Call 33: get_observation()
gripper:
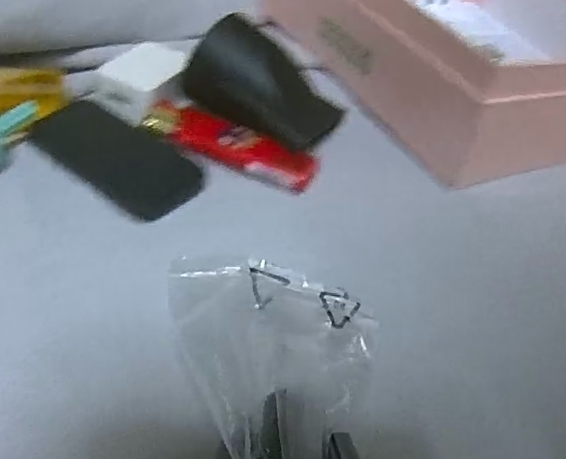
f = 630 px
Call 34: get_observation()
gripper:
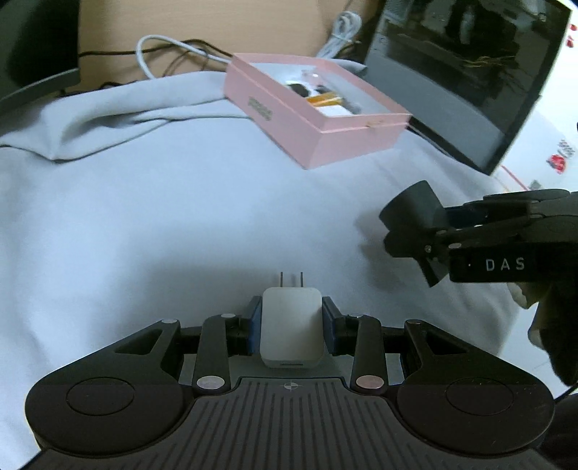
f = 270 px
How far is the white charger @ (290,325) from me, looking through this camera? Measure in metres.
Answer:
Approximately 0.129 meters.
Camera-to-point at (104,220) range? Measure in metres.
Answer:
I'd estimate 0.174 meters.
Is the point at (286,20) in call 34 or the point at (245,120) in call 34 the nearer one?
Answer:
That's the point at (245,120) in call 34.
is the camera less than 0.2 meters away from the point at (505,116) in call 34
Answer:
no
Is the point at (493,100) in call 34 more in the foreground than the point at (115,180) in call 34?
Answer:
no
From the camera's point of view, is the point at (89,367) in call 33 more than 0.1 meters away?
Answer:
yes
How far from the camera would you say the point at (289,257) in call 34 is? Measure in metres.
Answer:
0.204 meters from the camera.
